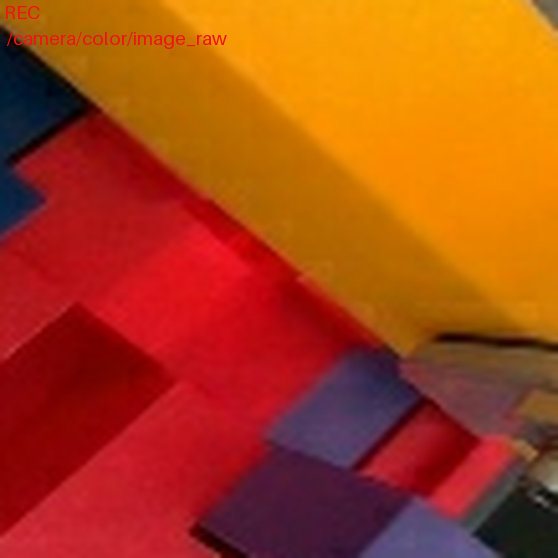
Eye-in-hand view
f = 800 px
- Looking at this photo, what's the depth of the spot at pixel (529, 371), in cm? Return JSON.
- {"result_cm": 11.3}
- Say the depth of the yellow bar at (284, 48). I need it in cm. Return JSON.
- {"result_cm": 9.9}
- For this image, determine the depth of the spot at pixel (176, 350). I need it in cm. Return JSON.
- {"result_cm": 25.0}
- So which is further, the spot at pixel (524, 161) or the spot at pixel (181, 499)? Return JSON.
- {"result": "spot at pixel (181, 499)"}
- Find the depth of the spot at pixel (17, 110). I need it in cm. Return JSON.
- {"result_cm": 22.4}
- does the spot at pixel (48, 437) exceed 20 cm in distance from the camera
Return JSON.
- {"result": true}
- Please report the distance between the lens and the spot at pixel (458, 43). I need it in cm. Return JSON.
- {"result_cm": 10.9}
